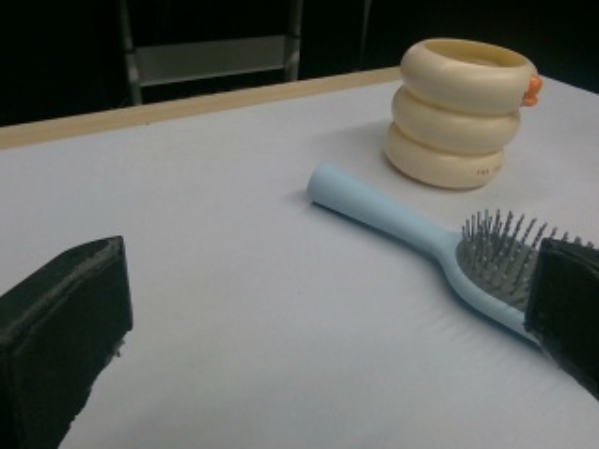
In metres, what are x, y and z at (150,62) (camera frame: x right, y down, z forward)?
(-0.588, -0.639, 1.586)

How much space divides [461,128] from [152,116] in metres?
0.324

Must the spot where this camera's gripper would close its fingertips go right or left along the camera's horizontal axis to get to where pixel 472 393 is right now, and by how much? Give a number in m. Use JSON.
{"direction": "right", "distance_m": 0.076}

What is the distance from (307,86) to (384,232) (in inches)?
13.69

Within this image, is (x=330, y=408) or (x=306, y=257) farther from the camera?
(x=306, y=257)

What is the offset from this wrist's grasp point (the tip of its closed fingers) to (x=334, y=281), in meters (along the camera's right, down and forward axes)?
(0.013, 0.027, 0.132)

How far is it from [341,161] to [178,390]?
0.242 meters

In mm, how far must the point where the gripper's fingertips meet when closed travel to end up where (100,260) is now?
59

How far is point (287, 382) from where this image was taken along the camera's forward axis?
191 millimetres

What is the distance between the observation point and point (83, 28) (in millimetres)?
1184

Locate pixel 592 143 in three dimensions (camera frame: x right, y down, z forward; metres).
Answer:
(0.324, -0.090, 0.453)

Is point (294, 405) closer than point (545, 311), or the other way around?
point (545, 311)

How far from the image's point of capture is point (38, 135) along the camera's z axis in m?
0.393

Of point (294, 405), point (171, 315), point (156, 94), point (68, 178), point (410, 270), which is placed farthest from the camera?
point (156, 94)

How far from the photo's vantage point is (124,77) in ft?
5.011

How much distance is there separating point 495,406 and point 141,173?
28.3 centimetres

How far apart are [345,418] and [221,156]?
0.242 meters

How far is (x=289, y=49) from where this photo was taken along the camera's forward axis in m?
1.910

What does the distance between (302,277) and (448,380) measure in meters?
0.096

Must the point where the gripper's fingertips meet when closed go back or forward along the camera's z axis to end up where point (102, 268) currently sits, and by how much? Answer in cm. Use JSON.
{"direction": "back", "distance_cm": 4.0}

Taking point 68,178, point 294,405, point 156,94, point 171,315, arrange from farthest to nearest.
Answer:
1. point 156,94
2. point 68,178
3. point 171,315
4. point 294,405

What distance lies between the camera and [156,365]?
191mm

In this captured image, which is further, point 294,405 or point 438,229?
point 438,229

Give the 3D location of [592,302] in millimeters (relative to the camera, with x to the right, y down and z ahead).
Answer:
(53, 14, 73)

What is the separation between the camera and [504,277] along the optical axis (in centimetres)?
22.6

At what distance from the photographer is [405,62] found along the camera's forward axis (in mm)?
318

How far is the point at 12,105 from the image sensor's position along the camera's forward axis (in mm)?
1304
